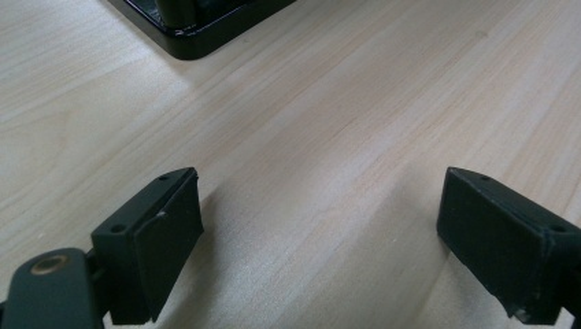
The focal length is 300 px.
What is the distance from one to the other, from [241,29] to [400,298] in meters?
0.13

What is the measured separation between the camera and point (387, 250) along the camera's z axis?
0.10 meters

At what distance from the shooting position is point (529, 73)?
0.451 feet

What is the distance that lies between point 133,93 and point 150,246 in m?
0.09

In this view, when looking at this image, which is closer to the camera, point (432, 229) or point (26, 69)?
point (432, 229)

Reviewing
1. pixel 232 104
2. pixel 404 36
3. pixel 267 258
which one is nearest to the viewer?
pixel 267 258

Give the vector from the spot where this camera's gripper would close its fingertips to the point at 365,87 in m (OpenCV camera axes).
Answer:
(0.023, -0.042, 0.019)

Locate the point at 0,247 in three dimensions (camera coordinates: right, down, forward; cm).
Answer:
(-9.6, 2.7, 9.8)

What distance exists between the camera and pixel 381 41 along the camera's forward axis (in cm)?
14.7

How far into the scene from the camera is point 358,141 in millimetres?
119

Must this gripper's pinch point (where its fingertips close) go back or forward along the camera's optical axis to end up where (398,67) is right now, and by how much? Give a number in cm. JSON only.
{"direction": "forward", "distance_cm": 2.5}

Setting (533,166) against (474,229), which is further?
(533,166)

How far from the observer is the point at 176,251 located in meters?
0.07

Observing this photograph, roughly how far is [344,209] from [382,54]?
3.23 inches

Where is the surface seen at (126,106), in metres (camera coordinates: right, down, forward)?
(-0.070, -0.025, 0.126)

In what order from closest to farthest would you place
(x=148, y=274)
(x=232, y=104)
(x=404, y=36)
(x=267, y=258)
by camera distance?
(x=148, y=274) → (x=267, y=258) → (x=232, y=104) → (x=404, y=36)

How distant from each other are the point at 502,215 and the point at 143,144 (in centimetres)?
11.9

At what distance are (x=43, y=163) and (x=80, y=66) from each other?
5.1 centimetres

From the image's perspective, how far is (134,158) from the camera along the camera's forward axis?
11.4 centimetres

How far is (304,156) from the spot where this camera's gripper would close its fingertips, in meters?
0.01

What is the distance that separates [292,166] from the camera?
0.11 meters

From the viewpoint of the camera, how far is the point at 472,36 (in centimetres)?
15.0

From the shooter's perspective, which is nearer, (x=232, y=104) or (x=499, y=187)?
(x=499, y=187)

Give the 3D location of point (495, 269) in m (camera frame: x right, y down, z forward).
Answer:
(0.048, 0.024, 0.069)

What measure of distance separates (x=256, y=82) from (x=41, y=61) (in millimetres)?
103

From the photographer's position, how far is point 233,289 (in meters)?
0.09

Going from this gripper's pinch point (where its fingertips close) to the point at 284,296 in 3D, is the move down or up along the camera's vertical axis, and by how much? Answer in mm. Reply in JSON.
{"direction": "down", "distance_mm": 33}
